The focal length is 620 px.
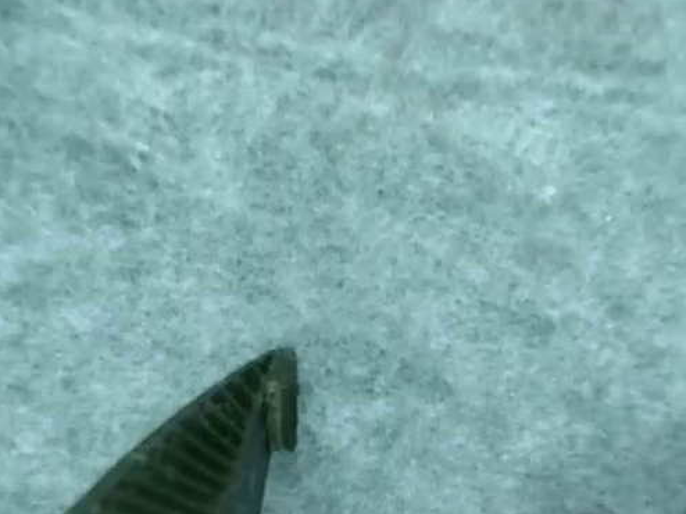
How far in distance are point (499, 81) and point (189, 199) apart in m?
0.060

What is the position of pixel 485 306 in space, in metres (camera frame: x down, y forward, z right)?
(0.009, 0.117, 0.027)

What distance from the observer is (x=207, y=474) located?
0.090m

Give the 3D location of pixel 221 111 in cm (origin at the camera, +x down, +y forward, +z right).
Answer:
(-2.6, 11.2, -2.2)

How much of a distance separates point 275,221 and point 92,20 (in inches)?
1.86

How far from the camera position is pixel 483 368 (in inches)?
4.70

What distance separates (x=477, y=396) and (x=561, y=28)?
0.226 feet

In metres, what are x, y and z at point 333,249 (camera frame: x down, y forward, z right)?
(-0.001, 0.116, -0.002)

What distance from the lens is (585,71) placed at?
110mm

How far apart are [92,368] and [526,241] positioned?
0.085 meters

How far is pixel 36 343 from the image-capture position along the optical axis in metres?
0.120

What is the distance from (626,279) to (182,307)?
0.083 metres

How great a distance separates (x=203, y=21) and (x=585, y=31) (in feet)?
0.219

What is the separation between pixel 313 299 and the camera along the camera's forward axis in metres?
0.118

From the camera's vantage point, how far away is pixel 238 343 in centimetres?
11.9

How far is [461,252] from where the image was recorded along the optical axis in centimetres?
11.5

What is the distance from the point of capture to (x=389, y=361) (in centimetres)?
12.0

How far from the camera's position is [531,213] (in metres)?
0.114
